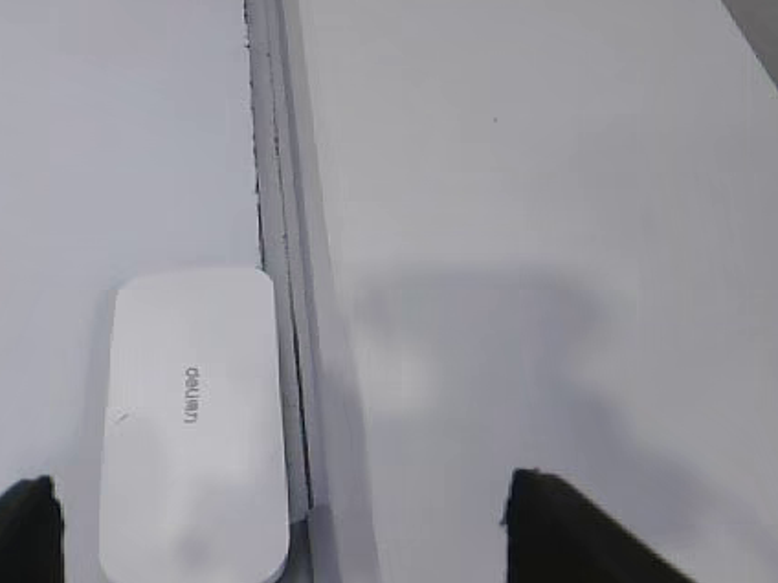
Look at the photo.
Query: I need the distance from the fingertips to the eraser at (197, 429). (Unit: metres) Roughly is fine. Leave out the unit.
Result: 0.19
